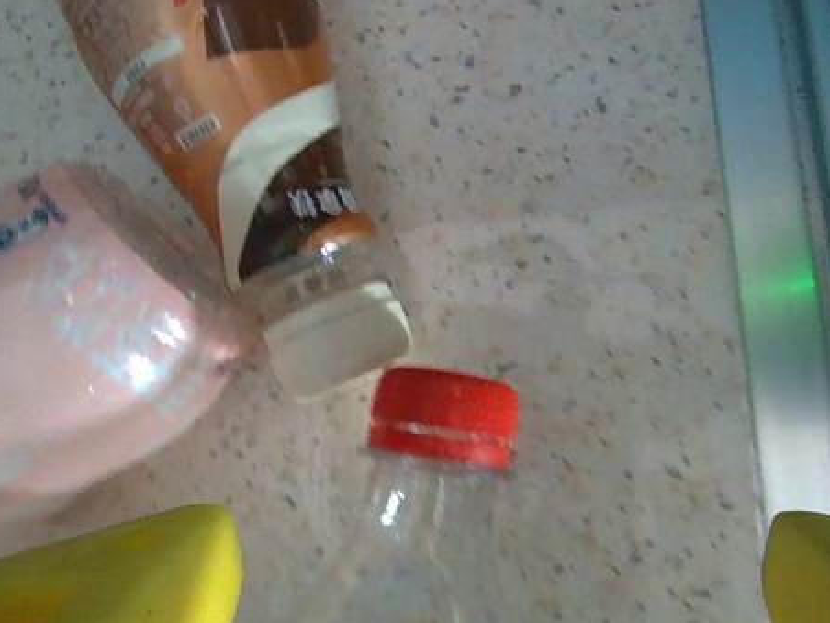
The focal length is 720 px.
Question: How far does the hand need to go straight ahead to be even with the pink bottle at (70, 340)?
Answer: The pink bottle at (70, 340) is 1.8 in ahead.

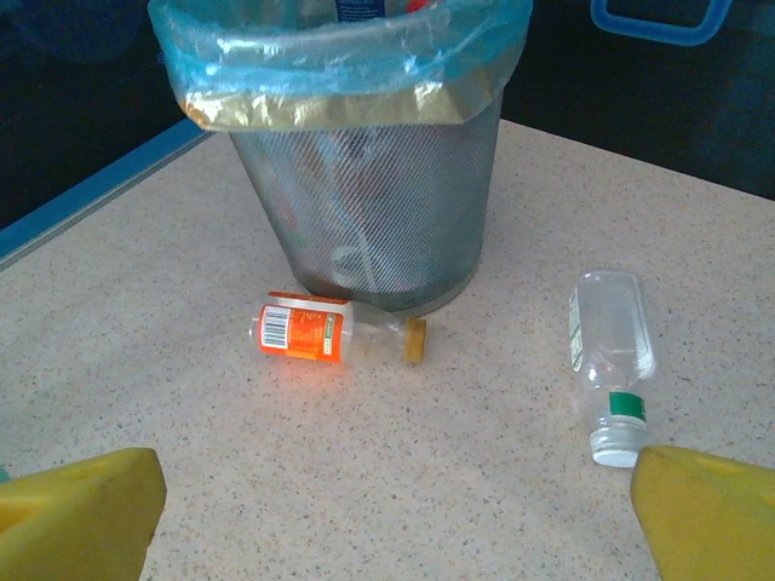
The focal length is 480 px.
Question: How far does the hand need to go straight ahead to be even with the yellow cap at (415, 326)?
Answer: The yellow cap at (415, 326) is 11.8 in ahead.

